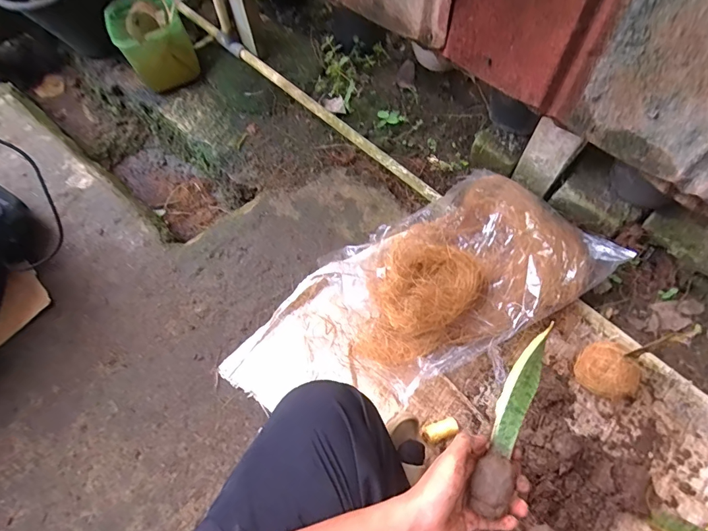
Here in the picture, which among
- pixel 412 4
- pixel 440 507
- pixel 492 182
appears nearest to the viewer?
pixel 440 507

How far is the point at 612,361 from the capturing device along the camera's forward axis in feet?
2.028

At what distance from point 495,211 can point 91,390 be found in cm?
76.2

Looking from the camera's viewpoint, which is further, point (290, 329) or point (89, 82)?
point (89, 82)

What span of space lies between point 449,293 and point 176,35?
909 mm

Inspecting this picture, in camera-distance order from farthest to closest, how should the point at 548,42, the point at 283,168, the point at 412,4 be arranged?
the point at 283,168, the point at 412,4, the point at 548,42

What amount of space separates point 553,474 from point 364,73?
0.942m

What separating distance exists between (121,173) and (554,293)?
44.46 inches

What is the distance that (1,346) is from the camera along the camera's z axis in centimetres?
74.9

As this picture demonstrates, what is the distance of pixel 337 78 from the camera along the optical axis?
101.0 cm

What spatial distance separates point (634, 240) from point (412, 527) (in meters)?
0.662

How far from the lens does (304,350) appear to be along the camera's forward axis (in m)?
0.712

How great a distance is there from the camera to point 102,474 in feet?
2.138

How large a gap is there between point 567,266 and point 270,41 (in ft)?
2.810

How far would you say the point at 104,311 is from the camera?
2.560 ft

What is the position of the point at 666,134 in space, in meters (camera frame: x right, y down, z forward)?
(0.385, -0.162, 0.506)

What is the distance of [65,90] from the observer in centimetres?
128.0

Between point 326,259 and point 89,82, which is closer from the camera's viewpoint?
point 326,259

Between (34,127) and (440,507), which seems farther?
(34,127)

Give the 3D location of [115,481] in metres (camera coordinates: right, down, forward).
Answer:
(-0.376, 0.341, 0.646)

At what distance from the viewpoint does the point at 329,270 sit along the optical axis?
747 mm

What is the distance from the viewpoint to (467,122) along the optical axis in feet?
3.208

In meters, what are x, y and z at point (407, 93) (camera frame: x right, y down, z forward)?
(0.133, -0.426, 1.014)
